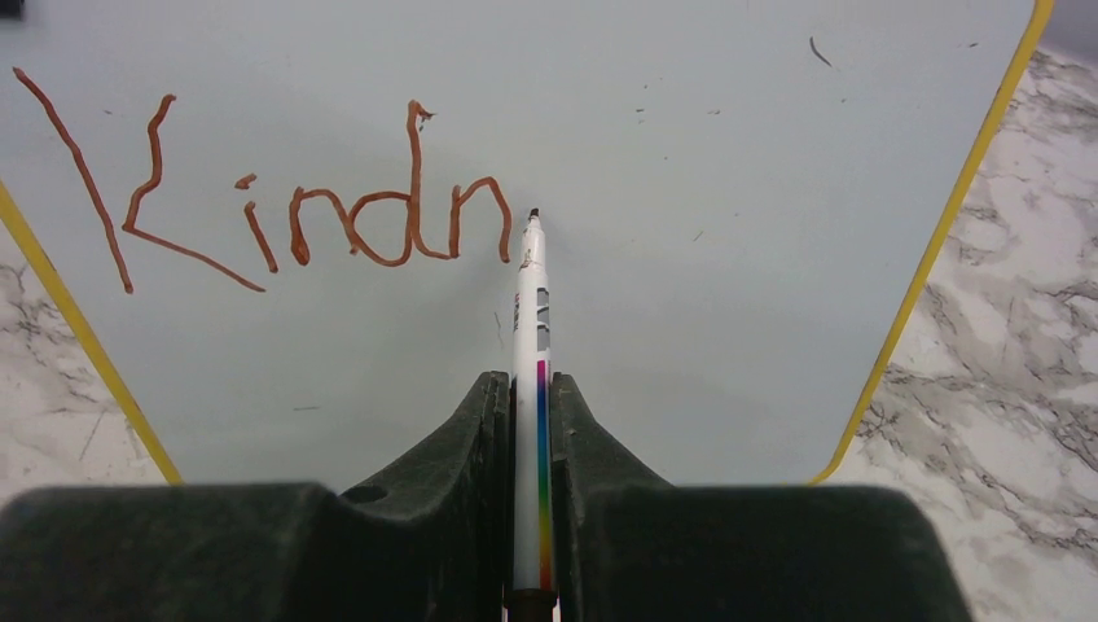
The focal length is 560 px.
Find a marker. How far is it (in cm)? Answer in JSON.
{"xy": [531, 586], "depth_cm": 10.2}
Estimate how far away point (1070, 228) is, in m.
0.45
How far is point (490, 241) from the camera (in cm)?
20.9
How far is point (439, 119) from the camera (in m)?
0.18
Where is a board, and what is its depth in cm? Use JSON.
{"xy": [737, 143], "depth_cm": 20.0}
